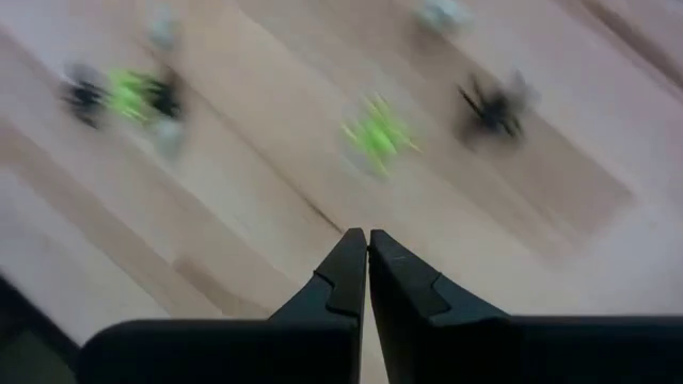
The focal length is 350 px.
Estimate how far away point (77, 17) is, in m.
0.18
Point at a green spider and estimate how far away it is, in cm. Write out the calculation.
Position in the image: (378, 134)
Edges: (363, 151), (399, 120)
Apparent size = sqrt((399 - 363)**2 + (151 - 120)**2) = 48 px
Real size ~ 2.0 cm
Depth = focal length * real size / apparent size = 350 * 2.0 / 48 = 14.6 cm
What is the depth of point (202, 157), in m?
0.18
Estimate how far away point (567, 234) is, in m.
0.14
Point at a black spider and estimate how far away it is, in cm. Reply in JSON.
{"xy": [496, 107], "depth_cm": 13.9}
